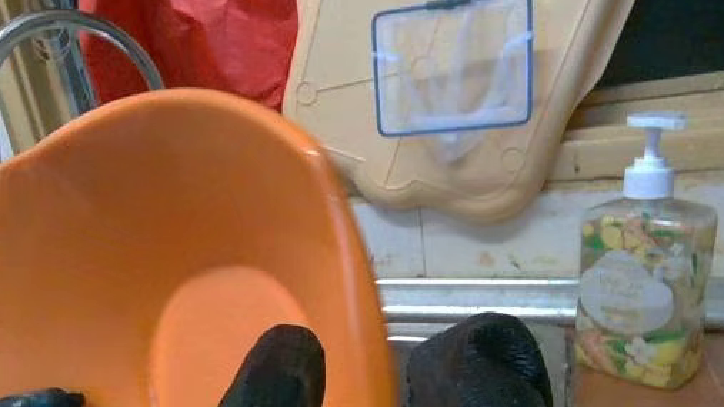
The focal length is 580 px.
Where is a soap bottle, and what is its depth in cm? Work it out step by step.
Position in the image: (644, 240)
Opposite edges: (630, 379), (663, 113)
Size in pixels = √((663 − 630)² + (379 − 113)²) = 268 px
Real size ≈ 18.1 cm
Depth = focal length × real size ÷ size in pixels = 580 × 18.1 ÷ 268 = 39.2 cm
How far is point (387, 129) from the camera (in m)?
0.494
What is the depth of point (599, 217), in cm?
39.7
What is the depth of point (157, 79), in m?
0.571
